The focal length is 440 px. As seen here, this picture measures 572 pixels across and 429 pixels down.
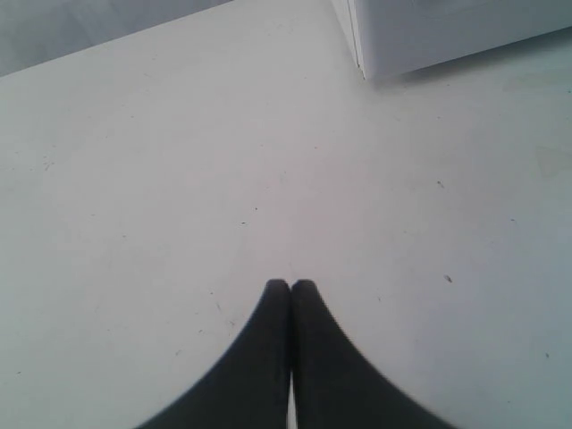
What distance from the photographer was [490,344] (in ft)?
0.765

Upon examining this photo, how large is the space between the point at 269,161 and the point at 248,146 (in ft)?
0.120

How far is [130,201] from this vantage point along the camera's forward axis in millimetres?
411

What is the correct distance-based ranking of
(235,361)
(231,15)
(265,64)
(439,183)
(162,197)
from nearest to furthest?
1. (235,361)
2. (439,183)
3. (162,197)
4. (265,64)
5. (231,15)

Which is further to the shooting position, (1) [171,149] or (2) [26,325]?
(1) [171,149]

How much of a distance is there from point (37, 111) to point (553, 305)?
2.049 feet

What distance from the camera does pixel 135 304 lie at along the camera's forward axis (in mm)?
318

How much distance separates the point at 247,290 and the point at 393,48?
9.78 inches

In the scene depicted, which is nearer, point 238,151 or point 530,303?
point 530,303

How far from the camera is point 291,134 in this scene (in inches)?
16.58

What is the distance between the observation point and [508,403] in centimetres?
21.2

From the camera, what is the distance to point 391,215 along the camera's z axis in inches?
12.56

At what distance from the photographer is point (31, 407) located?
0.278m

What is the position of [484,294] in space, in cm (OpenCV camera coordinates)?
(11.5, 5.8, 25.6)

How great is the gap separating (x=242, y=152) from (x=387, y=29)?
0.169 metres

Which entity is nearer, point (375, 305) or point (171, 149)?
point (375, 305)

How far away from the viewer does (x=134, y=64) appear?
62.0 cm

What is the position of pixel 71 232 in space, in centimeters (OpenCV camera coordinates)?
(-19.2, 3.4, 40.0)

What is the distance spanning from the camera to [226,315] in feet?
0.946

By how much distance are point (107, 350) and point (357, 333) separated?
0.541 feet

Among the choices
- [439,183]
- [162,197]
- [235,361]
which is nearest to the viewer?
[235,361]

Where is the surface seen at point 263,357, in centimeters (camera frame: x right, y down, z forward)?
(-0.4, 2.9, 7.8)

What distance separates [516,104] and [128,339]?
35.3 cm
